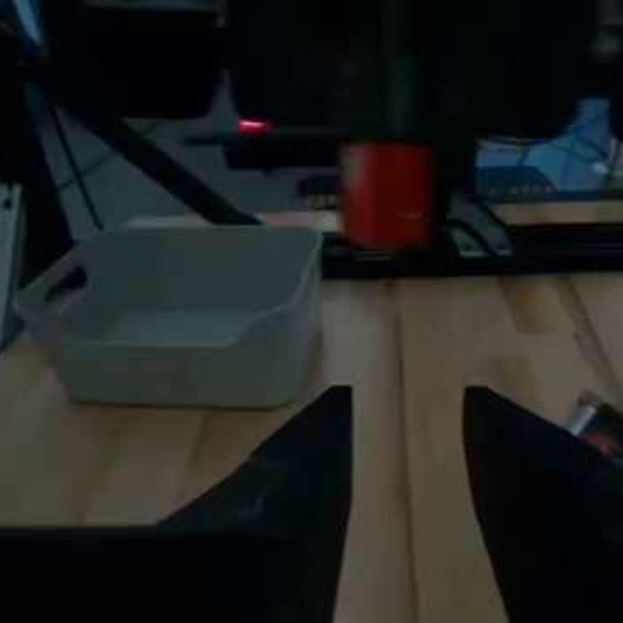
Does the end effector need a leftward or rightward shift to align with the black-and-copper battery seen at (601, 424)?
Horizontally, the black-and-copper battery seen at (601, 424) is offset from the gripper to the right.
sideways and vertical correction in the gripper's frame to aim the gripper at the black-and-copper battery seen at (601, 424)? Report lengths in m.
To center the black-and-copper battery seen at (601, 424) on the tool axis, the gripper moves 0.141 m right and 0.127 m down.
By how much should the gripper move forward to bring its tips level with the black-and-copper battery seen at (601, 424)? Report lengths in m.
Measured along the approach axis, the fingertips are short of the black-and-copper battery seen at (601, 424) by 0.202 m.
